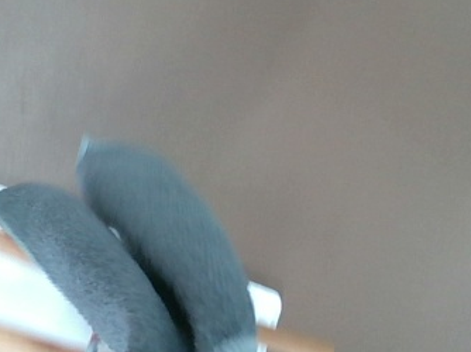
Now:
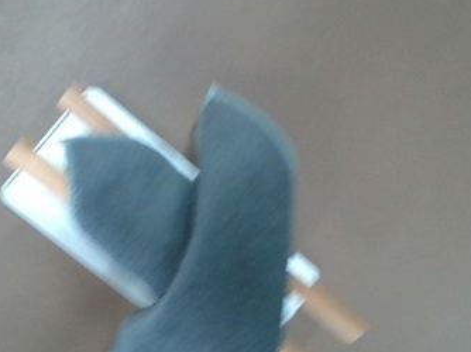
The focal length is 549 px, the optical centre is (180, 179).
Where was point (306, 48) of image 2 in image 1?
[195, 82]
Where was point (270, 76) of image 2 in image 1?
[166, 122]
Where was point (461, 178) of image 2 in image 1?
[394, 160]
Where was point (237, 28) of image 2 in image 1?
[118, 84]
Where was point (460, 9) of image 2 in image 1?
out of view
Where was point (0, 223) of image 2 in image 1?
out of view
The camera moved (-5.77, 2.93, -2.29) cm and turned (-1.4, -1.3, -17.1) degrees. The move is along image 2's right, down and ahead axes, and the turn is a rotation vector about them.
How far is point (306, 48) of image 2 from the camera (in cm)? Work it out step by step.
Same point in image 1: (195, 82)
Lens distortion: small
Corrected for the turn = (195, 82) rotated by (1.4, 1.3, 17.1) degrees = (237, 79)
Shift in x = 237 - 306 = -69 px
Pixels from centre = 237 - 180 = 57 px
Depth = (focal length * move right - pixels from centre * move ahead) / shift = (549 * (-5.77) - 57 * (-2.29)) / (-69) = (-3167.73 - (-130.53)) / (-69) = -3037.2 / (-69) = 44.0 cm
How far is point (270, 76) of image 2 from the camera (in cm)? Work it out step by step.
Same point in image 1: (166, 122)
Lens distortion: small
Corrected for the turn = (166, 122) rotated by (1.4, 1.3, 17.1) degrees = (198, 109)
Shift in x = 198 - 270 = -72 px
Pixels from centre = 198 - 180 = 18 px
Depth = (focal length * move right - pixels from centre * move ahead) / shift = (549 * (-5.77) - 18 * (-2.29)) / (-72) = (-3167.73 - (-41.22)) / (-72) = -3126.51 / (-72) = 43.4 cm
